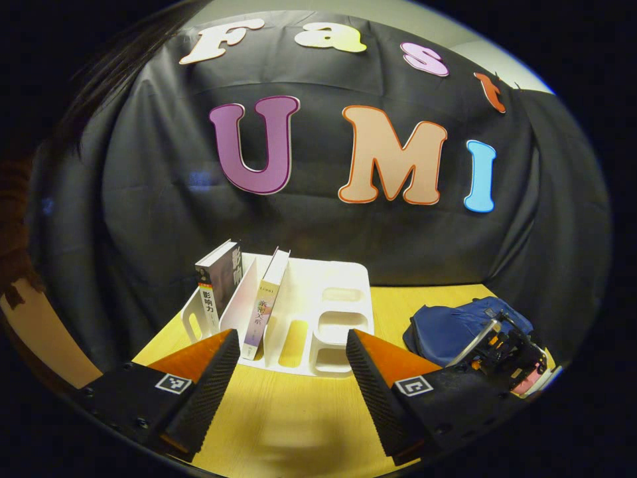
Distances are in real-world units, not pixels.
Distance of the point at [417, 270] relative to the point at [445, 350]? Round it.
It comes to 37 centimetres.
Find the bookshelf and give the pixel.
[329, 311]
